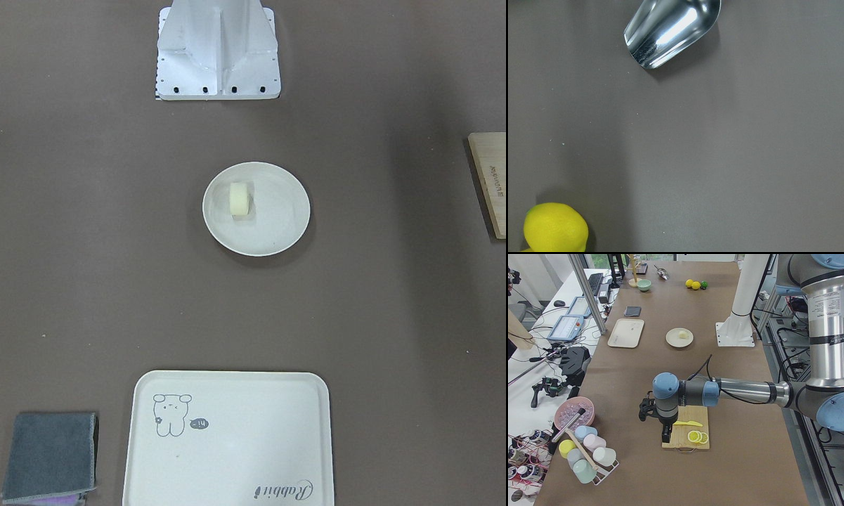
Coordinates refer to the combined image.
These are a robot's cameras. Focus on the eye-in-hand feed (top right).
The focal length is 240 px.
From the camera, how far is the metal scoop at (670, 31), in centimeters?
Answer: 33.6 cm
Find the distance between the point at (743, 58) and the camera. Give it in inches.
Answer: 14.0 in
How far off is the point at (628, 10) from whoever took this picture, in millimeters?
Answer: 357 mm
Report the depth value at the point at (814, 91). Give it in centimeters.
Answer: 35.6 cm
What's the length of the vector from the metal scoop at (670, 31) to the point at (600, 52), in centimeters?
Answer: 10.8 cm
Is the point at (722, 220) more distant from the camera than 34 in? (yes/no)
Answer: No
